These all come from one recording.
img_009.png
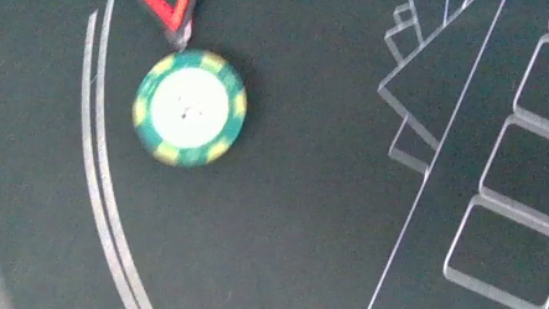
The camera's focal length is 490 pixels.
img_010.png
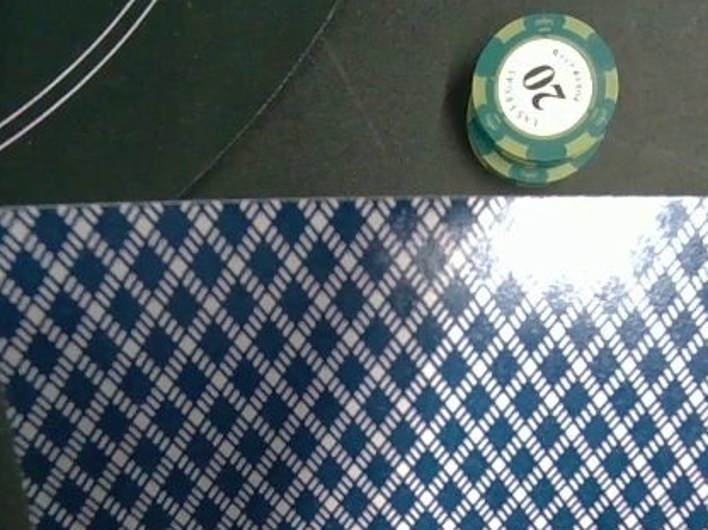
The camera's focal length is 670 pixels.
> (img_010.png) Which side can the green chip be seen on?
Right.
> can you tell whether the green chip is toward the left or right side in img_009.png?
Left.
